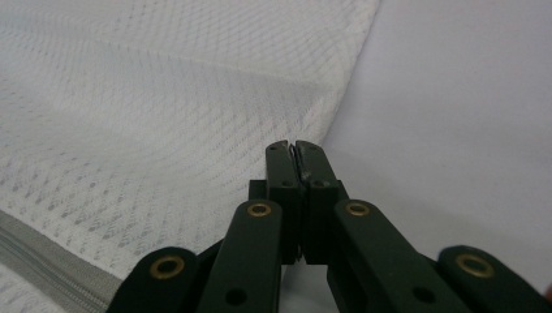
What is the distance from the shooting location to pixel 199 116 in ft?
0.434

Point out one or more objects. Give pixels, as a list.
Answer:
- zipper (44, 257)
- mesh (162, 98)

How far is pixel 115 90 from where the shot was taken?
16.3cm

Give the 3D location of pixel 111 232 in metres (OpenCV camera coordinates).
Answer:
(-0.060, 0.028, 0.102)

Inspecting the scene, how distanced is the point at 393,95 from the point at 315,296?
0.298 ft

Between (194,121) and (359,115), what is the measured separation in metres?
0.075

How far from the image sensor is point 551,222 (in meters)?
0.093

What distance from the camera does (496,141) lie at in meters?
0.110

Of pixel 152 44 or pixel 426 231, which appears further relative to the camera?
pixel 152 44

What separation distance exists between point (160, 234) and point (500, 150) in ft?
0.430

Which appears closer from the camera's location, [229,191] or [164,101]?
[229,191]

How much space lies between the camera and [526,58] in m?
0.128

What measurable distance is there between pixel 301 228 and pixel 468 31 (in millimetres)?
137

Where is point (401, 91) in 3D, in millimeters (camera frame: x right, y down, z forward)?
(57, -29, 128)

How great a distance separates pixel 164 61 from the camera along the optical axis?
16.4cm

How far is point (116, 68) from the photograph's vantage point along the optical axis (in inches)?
6.85

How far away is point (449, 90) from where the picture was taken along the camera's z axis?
12.5cm

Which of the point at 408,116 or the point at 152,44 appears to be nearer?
the point at 408,116
